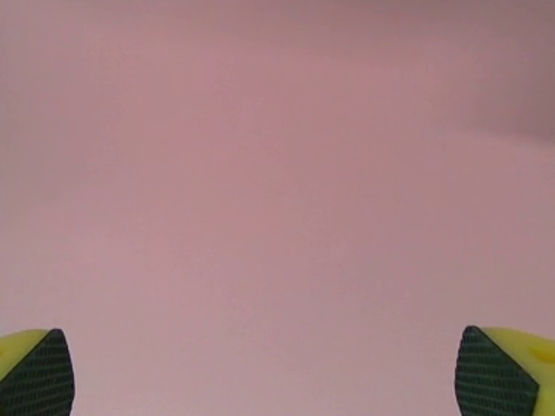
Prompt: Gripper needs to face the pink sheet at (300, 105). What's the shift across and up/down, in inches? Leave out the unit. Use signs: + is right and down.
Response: [+0.4, -0.8]

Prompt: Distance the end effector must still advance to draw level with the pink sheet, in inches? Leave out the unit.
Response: 2.2

